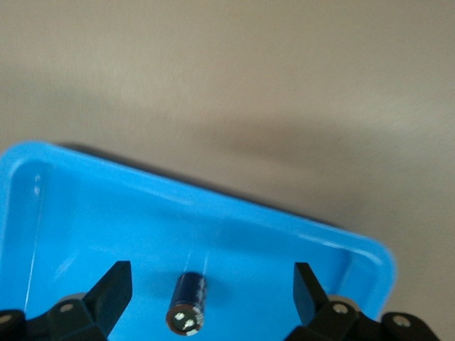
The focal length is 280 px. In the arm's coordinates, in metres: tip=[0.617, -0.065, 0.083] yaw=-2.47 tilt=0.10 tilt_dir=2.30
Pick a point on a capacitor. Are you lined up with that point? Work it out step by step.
Capacitor: at (185, 312)
Going straight down, the gripper lands at: (217, 223)
Error right in the image ~ -0.025 m
Error up in the image ~ -0.057 m
Image right, in the arm's axes = (cos(yaw), sin(yaw)) = (cos(-2.47), sin(-2.47)) = (-0.783, -0.622)
Image up, in the arm's axes = (-sin(yaw), cos(yaw)) = (0.622, -0.783)
Move = error right * image right + error up * image up = -0.025 * (-0.783, -0.622) + (-0.057) * (0.622, -0.783) = (-0.016, 0.060) m
New position = tip + move = (0.617, -0.065) + (-0.016, 0.060) = (0.601, -0.005) m
Length of the move = sqrt((-0.016)**2 + 0.060**2) = 0.062 m
Lined up (within 0.02 m)? 0.062 >= 0.02, so no
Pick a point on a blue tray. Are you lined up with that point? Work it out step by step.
Blue tray: at (79, 212)
Going straight down, the gripper lands at: (217, 223)
Error right in the image ~ -0.124 m
Error up in the image ~ 0.013 m
Image right, in the arm's axes = (cos(yaw), sin(yaw)) = (cos(-2.47), sin(-2.47)) = (-0.783, -0.622)
Image up, in the arm's axes = (-sin(yaw), cos(yaw)) = (0.622, -0.783)
Move = error right * image right + error up * image up = -0.124 * (-0.783, -0.622) + 0.013 * (0.622, -0.783) = (0.105, 0.067) m
New position = tip + move = (0.617, -0.065) + (0.105, 0.067) = (0.722, 0.002) m
Length of the move = sqrt(0.105**2 + 0.067**2) = 0.125 m
Lined up (within 0.02 m)? 0.125 >= 0.02, so no
